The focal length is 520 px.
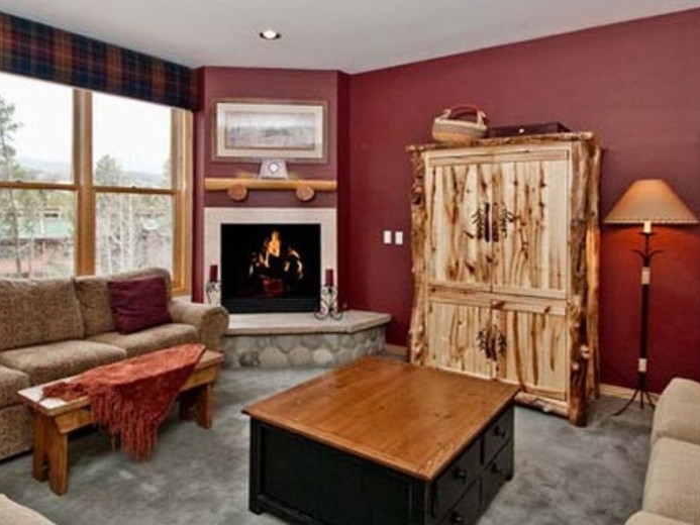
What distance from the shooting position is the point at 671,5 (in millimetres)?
3406

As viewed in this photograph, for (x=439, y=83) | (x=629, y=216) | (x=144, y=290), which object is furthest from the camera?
(x=439, y=83)

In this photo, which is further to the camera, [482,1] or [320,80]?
[320,80]

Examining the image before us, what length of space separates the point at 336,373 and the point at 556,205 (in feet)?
5.96

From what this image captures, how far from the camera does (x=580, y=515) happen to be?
226 cm

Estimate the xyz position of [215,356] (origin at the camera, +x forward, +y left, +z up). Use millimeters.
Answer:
(3152, 826, -580)

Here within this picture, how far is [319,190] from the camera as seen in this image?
4.86m

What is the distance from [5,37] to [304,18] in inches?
83.2

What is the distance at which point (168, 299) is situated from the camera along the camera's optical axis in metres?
4.06

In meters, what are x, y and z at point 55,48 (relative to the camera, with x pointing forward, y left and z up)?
(3.87, 2.24, 1.62)

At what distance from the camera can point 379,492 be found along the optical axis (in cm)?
188

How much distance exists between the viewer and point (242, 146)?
4.76 m

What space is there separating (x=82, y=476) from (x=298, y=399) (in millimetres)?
1177

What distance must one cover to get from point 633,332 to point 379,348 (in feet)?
6.91

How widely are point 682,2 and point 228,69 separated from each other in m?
3.55

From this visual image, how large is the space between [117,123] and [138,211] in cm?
78

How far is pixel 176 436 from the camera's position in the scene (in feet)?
9.85

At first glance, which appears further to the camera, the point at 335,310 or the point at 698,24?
the point at 335,310

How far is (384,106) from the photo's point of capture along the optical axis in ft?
16.0

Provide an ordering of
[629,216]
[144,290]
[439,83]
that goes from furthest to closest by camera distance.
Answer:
[439,83] → [144,290] → [629,216]

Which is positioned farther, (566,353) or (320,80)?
(320,80)

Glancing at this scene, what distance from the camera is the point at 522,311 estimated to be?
3520 millimetres

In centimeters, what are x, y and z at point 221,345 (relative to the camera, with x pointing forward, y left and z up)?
(431, 108, -70)
